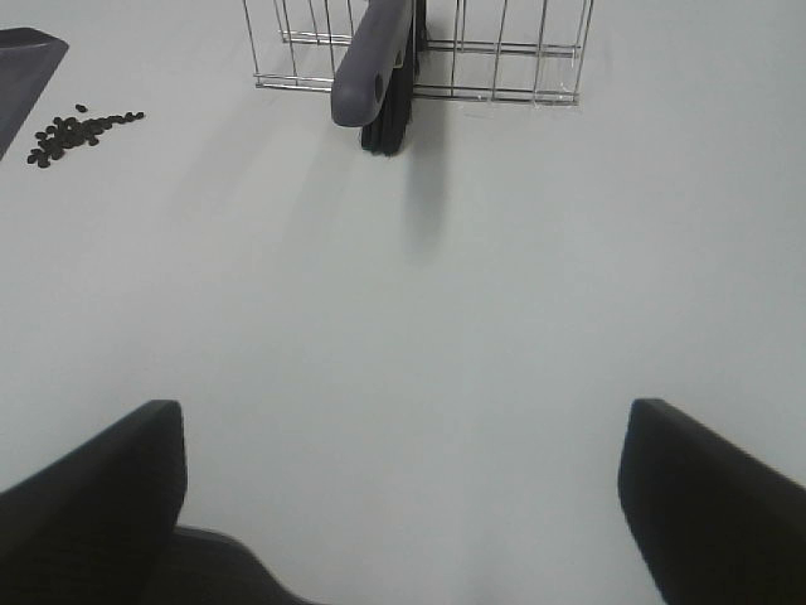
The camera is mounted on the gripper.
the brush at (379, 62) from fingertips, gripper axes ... 0.8 cm left; 5.9 cm up; 29.6 cm forward
